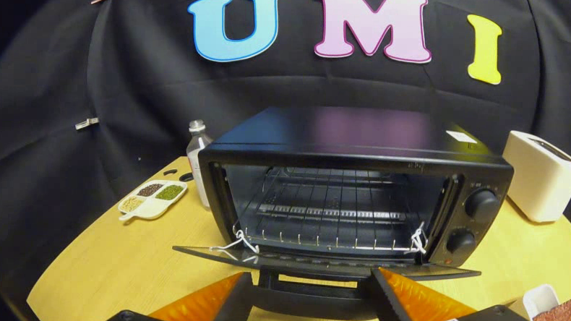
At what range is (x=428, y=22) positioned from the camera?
0.524 meters

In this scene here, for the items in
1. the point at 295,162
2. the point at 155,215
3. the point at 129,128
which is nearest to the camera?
the point at 295,162

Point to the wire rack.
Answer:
(332, 215)

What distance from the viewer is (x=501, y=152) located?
63.7 cm

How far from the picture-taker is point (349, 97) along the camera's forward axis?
68.3cm

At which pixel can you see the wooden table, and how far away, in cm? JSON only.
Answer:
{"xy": [129, 257], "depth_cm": 32.9}

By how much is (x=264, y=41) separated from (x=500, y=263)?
843 millimetres

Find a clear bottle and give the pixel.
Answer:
(192,151)

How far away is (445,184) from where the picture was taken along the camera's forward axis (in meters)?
0.197

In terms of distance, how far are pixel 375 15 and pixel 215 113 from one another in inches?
24.68

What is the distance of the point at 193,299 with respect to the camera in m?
0.096

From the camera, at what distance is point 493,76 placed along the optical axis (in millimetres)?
538

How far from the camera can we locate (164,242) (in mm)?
366

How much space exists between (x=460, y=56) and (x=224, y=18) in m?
0.778

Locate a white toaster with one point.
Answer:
(543, 175)

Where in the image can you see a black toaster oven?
(346, 186)

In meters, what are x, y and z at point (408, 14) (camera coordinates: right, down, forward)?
(0.360, -0.542, 0.528)

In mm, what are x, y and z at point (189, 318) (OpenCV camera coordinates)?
(-47, 80, 78)

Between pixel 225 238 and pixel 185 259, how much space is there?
0.355ft

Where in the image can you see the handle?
(309, 283)

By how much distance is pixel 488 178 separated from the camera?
17.1cm

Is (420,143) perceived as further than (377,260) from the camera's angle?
No

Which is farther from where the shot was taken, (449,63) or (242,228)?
(449,63)
